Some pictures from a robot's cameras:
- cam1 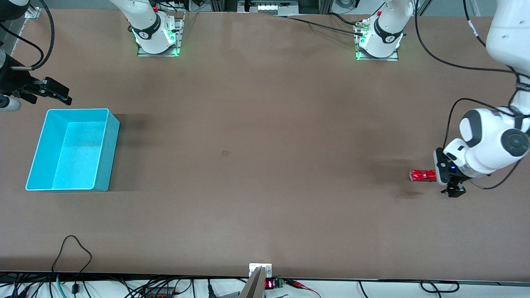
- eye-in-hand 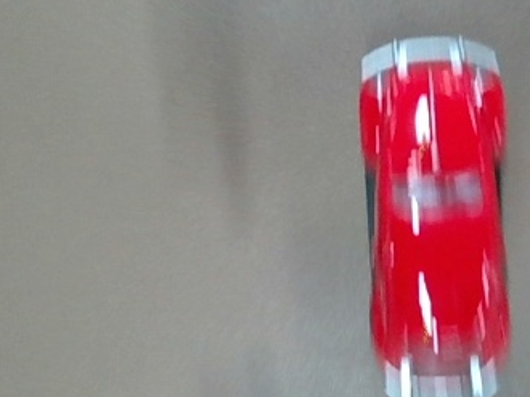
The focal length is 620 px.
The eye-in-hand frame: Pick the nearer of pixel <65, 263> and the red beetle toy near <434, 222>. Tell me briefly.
Should be the red beetle toy near <434, 222>.
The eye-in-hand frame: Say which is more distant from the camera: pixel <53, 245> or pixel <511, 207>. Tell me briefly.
Pixel <53, 245> lies farther out.
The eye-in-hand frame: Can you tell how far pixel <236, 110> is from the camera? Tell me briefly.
Maybe 21.7 cm.
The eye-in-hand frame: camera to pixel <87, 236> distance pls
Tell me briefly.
Approximately 23.7 cm.
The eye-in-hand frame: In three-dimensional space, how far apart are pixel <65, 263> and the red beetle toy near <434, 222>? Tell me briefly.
14.2 cm
